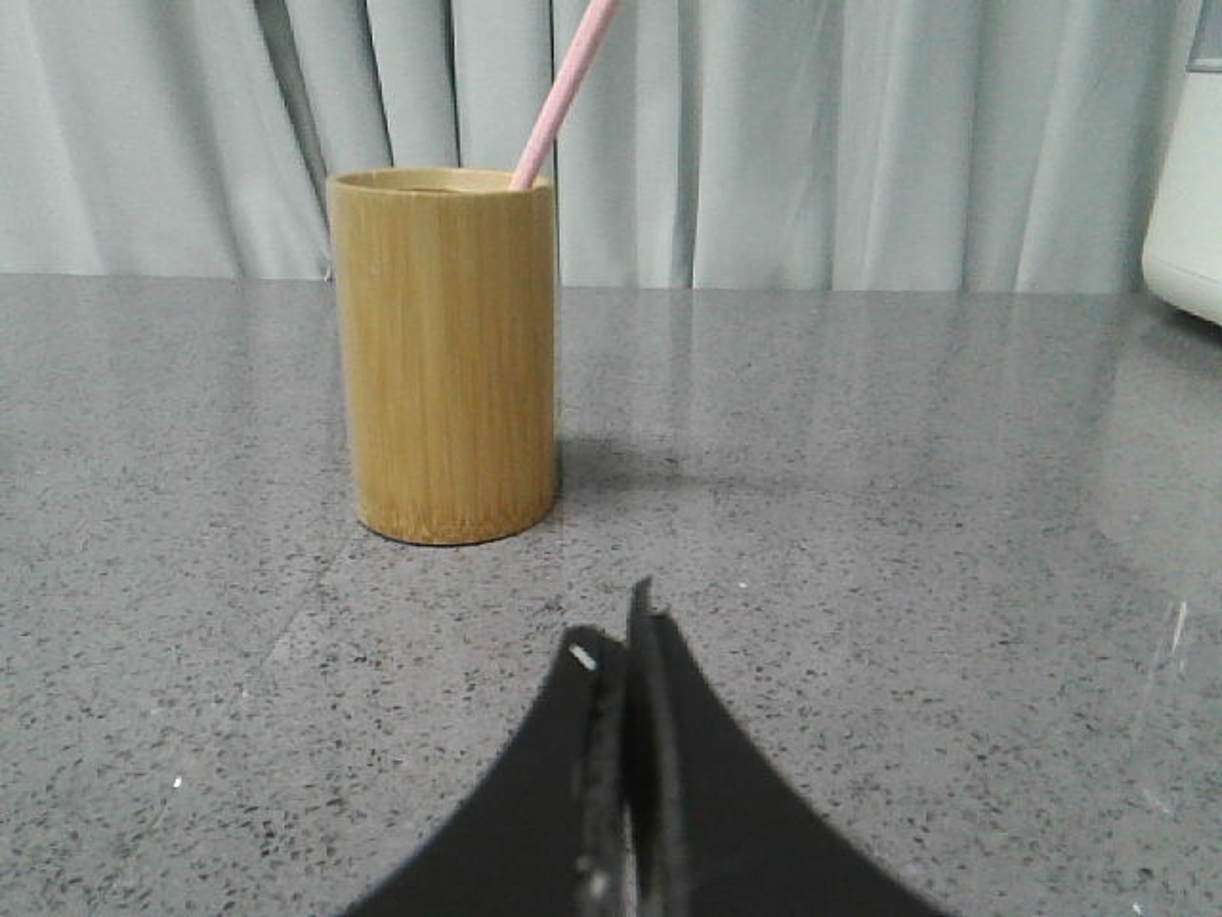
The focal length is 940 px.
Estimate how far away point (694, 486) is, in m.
0.41
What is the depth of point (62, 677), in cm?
28.0
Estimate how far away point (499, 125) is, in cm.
72.9
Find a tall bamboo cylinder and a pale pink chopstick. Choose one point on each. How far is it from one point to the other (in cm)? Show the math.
Tall bamboo cylinder: pixel (443, 352), depth ≈ 32.6 cm
Pale pink chopstick: pixel (568, 92), depth ≈ 31.7 cm
Gap in the image plane ≈ 9.7 cm
Depth gap = 32.6 − 31.7 = 0.9 cm
Total distance = √(gap in the image plane² + depth gap²) = √(9.7² + 0.9²) = 9.7 cm
